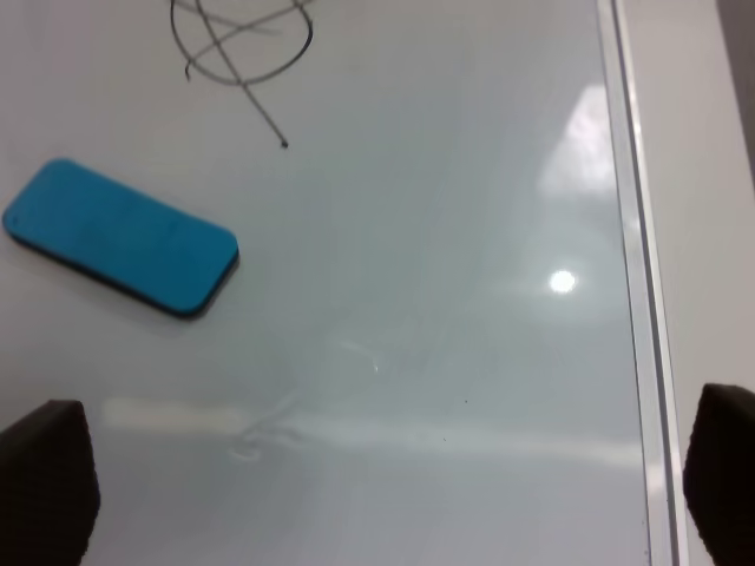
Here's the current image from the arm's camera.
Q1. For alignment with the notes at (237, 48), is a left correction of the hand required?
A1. yes

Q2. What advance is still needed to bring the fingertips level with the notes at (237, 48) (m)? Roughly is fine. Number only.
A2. 0.36

